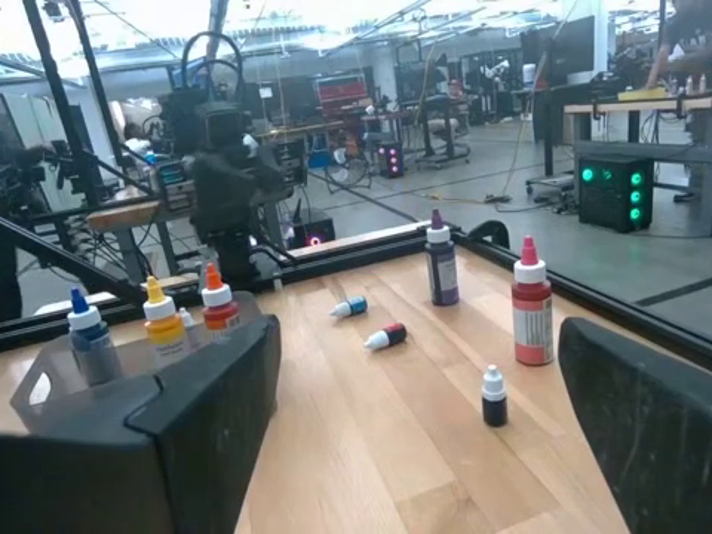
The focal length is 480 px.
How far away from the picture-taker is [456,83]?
4.55 m

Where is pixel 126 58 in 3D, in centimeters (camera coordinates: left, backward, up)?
(177.5, -375.8, 161.9)

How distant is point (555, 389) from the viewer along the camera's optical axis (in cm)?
40.1

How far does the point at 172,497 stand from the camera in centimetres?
6.3

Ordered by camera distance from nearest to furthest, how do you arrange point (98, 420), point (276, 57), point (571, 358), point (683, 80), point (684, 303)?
point (98, 420) → point (571, 358) → point (684, 303) → point (683, 80) → point (276, 57)

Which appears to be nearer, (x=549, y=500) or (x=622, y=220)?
(x=549, y=500)

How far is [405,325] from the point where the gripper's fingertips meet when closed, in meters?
0.46

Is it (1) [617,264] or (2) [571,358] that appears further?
(1) [617,264]

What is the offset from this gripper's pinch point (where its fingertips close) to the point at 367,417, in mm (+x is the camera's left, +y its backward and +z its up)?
(5, -302, -111)

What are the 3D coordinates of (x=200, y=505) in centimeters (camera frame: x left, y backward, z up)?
(2.3, -7.2, -3.5)

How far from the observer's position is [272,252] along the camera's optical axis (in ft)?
2.61

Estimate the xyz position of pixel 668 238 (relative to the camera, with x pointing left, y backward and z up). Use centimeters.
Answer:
(-189.9, -282.0, 17.6)

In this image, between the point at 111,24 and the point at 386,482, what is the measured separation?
14.068 feet

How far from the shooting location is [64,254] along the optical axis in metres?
0.68

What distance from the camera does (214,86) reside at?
2.062ft

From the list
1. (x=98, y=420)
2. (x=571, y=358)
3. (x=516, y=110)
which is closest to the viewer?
(x=98, y=420)

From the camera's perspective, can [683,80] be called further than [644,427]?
Yes

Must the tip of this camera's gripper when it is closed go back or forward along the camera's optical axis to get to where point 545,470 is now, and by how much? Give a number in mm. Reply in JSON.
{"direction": "forward", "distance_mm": 212}

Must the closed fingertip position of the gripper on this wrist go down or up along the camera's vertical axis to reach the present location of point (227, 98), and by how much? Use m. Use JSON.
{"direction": "up", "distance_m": 0.236}

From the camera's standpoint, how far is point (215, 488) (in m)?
0.08

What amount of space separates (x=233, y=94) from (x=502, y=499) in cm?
56.2

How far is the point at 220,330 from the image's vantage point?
1.589 feet

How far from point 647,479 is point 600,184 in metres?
3.48

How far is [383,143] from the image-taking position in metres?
4.64

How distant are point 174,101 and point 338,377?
39.7 centimetres

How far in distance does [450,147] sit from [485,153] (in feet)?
1.33
